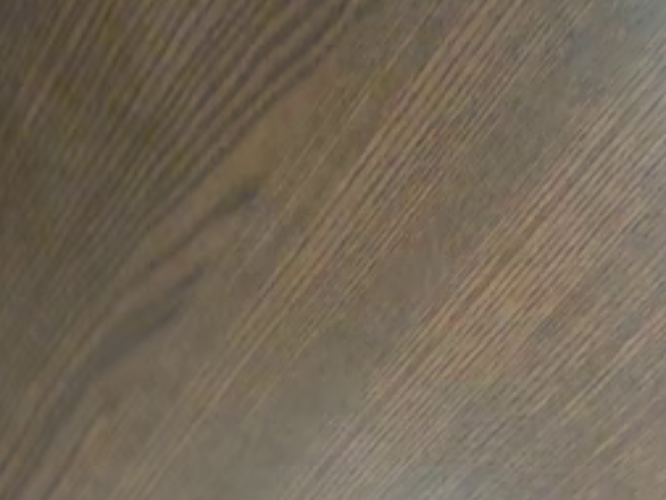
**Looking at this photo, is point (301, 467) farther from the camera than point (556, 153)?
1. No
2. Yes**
2

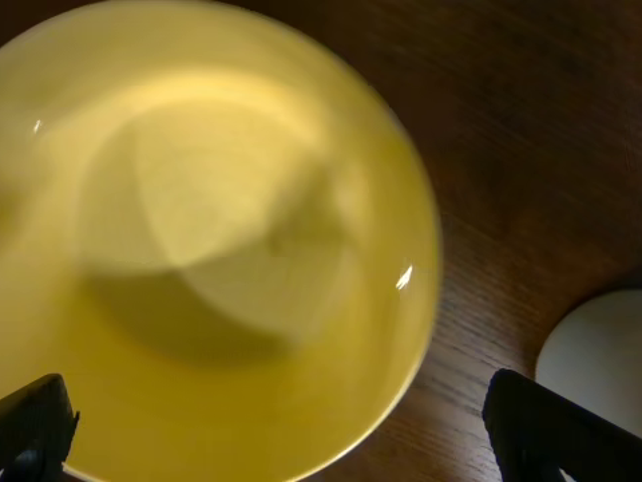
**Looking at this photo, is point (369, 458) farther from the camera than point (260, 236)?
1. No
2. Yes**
2

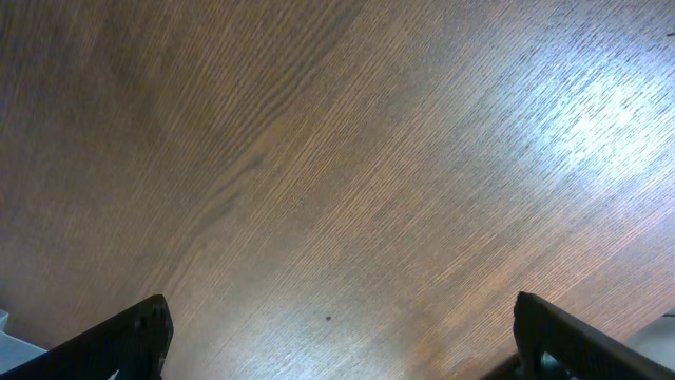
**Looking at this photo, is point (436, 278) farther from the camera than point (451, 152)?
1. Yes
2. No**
1

